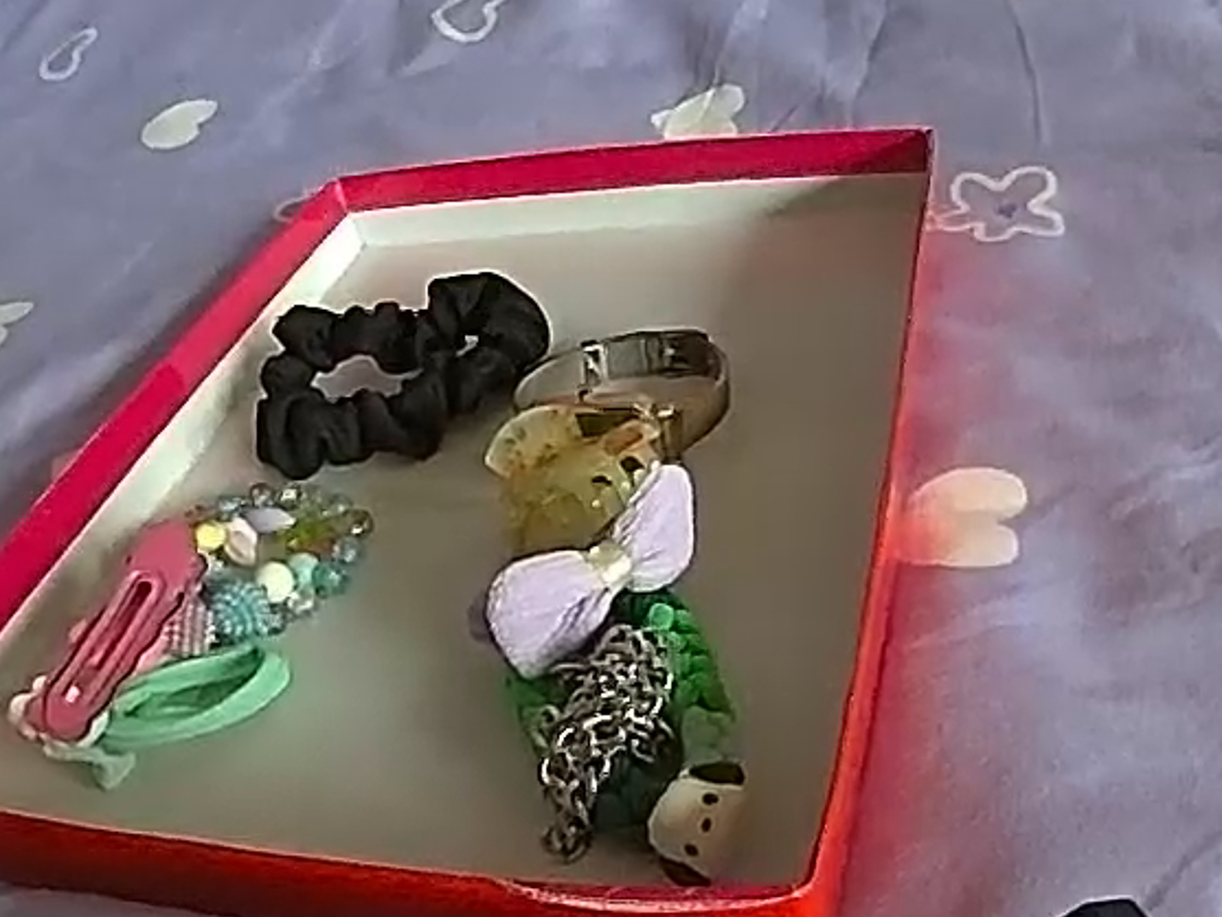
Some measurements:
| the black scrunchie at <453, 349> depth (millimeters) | 391 |
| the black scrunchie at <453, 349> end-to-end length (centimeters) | 8.5 |
